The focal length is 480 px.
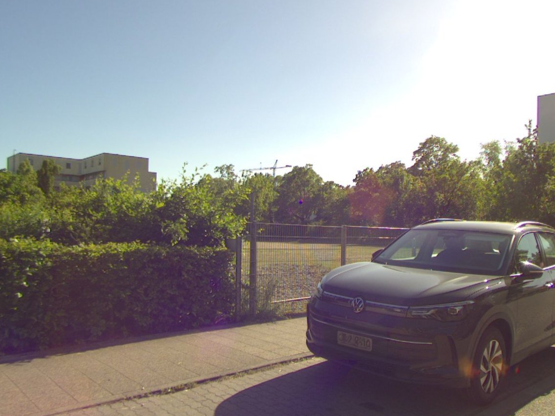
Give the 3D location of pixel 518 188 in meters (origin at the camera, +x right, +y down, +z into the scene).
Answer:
(24.08, -1.86, 49.50)

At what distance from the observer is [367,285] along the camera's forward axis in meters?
4.51

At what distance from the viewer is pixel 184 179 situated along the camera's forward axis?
26.9 ft

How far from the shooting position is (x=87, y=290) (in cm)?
586

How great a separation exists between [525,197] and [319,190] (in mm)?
33121

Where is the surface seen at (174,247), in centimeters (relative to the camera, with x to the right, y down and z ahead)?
(-150, 55, 690)

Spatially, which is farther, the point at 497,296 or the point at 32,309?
the point at 32,309

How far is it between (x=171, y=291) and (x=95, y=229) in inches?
114

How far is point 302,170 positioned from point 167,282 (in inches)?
2821

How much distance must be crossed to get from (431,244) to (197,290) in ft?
10.9

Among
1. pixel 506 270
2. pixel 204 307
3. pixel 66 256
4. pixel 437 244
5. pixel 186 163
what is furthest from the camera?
pixel 186 163

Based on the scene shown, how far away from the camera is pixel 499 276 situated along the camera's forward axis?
15.2 ft

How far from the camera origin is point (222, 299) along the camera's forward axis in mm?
7219

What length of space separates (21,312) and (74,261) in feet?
3.04

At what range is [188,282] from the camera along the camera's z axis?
686 cm

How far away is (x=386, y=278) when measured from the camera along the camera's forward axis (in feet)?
15.1

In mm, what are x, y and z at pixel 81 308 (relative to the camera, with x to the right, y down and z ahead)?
(-2478, 1226, 5968)

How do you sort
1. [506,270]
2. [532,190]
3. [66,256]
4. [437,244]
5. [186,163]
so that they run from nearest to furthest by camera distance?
[506,270] < [66,256] < [437,244] < [186,163] < [532,190]

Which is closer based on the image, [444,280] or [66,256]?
[444,280]

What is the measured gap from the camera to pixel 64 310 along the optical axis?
18.3ft

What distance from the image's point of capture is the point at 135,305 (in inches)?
244

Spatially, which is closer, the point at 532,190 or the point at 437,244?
the point at 437,244

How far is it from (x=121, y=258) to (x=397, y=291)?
140 inches
